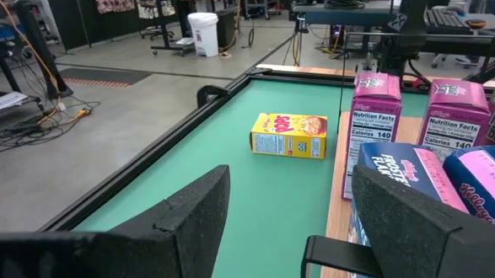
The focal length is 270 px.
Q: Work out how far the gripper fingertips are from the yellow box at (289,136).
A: The fingertips are 12.7in from the yellow box at (289,136).
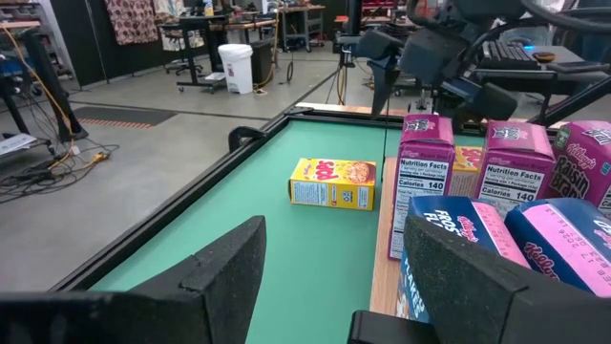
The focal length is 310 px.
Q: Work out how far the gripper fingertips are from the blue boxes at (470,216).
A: The fingertips are 3.3in from the blue boxes at (470,216).
